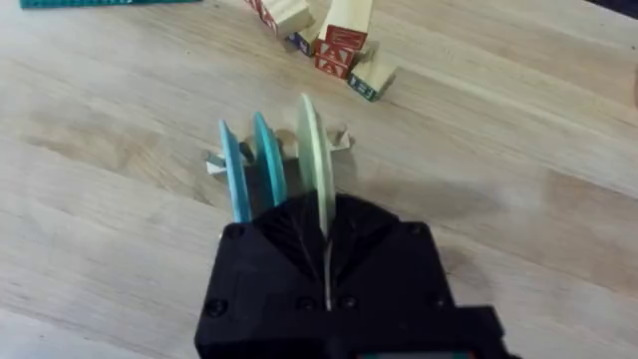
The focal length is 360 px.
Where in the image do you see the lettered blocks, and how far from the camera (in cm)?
(334, 41), 27.9 cm

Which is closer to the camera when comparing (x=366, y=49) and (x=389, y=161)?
(x=366, y=49)

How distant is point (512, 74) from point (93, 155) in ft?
1.311

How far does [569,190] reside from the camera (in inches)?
13.76

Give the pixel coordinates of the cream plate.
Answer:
(310, 150)

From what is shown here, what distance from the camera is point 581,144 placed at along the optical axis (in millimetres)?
355

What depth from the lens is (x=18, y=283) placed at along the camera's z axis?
0.308 metres

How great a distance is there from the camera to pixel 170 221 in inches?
12.70

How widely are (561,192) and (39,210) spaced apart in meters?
0.476

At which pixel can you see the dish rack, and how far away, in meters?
(341, 141), 0.336 meters

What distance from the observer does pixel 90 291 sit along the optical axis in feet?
1.024

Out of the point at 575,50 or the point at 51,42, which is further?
the point at 575,50

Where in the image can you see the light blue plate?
(231,174)

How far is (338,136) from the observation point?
1.108 ft

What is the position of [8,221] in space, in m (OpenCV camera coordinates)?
(-0.271, 0.041, 0.313)

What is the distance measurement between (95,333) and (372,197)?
0.873 feet

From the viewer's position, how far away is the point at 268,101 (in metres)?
0.338

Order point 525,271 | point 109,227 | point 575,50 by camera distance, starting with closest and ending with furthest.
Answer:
point 109,227 < point 525,271 < point 575,50

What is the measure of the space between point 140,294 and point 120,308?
0.020 metres

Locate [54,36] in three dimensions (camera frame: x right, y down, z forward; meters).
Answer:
(-0.244, -0.125, 0.330)

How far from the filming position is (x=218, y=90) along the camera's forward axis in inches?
13.21

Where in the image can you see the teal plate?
(267, 154)
